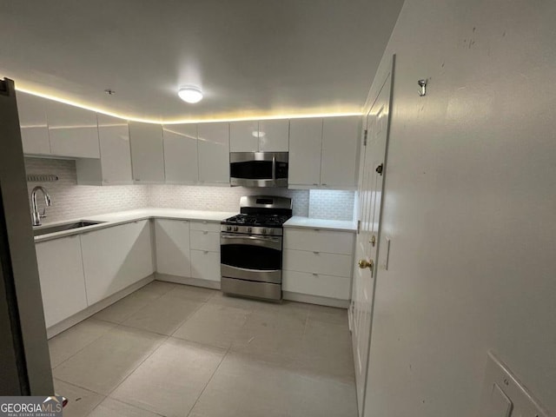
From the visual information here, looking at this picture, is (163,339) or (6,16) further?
(163,339)

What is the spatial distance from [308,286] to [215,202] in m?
1.90

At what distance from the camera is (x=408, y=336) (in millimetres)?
717

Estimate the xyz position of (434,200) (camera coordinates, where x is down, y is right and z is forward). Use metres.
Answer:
(-0.02, 0.41, 0.59)

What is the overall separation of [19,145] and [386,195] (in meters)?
1.47

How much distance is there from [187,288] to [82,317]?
3.60ft

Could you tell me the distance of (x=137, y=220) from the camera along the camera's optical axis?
116 inches

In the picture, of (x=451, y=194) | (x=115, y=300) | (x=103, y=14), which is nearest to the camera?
(x=451, y=194)

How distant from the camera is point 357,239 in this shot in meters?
2.34

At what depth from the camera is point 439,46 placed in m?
0.61

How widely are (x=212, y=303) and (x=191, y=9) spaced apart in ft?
8.98

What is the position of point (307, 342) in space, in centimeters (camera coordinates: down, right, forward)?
(127, 27, 214)

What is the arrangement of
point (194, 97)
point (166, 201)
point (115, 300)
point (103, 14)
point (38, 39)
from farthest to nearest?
point (166, 201)
point (115, 300)
point (194, 97)
point (38, 39)
point (103, 14)

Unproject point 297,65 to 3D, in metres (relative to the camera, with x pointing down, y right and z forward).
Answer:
(-0.99, 0.14, 1.57)

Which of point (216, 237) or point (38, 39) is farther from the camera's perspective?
point (216, 237)

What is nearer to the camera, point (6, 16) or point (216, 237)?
point (6, 16)

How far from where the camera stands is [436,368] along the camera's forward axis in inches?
21.3

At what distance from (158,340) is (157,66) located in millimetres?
2311

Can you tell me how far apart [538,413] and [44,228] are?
11.6 feet

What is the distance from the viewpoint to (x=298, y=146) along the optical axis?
110 inches

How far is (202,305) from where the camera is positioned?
2.73m

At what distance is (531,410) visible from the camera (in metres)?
0.29

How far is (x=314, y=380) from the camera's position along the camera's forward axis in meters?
1.75
